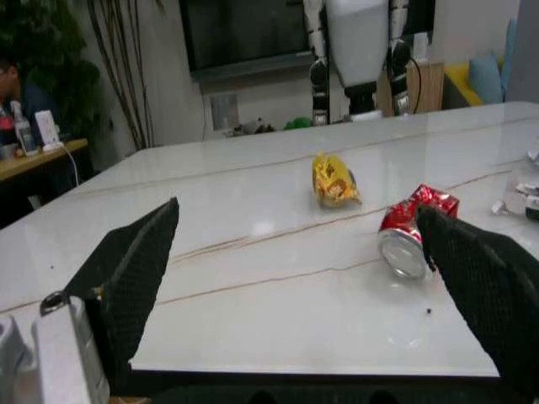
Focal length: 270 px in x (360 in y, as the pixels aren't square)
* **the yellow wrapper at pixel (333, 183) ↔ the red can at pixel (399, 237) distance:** 181 millimetres
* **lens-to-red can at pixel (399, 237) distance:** 260 millimetres
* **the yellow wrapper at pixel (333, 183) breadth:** 63 millimetres
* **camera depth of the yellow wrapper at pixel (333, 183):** 433 millimetres
